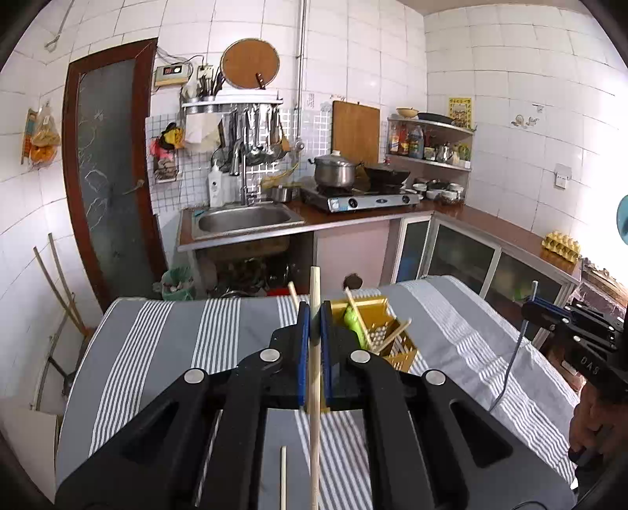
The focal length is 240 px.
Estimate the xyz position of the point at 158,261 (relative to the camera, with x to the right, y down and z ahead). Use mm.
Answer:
(-1015, 70, 1358)

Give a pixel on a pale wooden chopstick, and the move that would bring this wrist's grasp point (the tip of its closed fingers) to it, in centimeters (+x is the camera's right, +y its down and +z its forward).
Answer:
[314,377], offset (0.1, 2.3, -3.0)

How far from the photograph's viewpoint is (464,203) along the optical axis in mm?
1766

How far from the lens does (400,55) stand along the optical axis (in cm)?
151.7

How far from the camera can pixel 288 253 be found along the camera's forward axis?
4.855ft

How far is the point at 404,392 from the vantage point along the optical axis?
0.210 feet

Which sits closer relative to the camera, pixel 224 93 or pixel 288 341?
pixel 288 341

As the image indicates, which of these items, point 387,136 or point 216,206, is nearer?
point 216,206

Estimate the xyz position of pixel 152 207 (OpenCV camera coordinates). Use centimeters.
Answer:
(-97.7, -26.1, 121.7)

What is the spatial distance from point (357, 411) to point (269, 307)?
1.017 feet

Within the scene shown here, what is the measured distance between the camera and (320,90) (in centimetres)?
139.1

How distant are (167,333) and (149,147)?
3.865ft

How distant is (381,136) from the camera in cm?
175.7

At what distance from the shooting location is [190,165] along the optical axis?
123.7 centimetres

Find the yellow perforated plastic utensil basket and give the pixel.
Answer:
(387, 337)

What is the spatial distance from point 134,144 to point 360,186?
145.7 cm

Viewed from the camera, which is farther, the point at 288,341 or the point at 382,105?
the point at 382,105

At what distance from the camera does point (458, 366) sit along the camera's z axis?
0.383m

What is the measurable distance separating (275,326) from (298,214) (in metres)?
0.828
